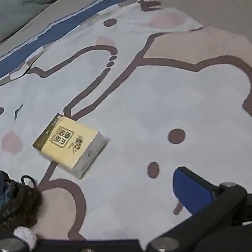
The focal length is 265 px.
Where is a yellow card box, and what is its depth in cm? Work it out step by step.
Position in the image: (71, 141)
Opposite edges: (57, 163), (83, 124)
Apparent size = √((83 − 57)² + (163 − 124)²) = 47 px
Actual size ≈ 5.1 cm
Distance from the camera = focal length × actual size / apparent size = 265 × 5.1 / 47 = 28.8 cm
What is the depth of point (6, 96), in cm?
41.3
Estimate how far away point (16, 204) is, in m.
0.242
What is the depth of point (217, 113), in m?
0.262
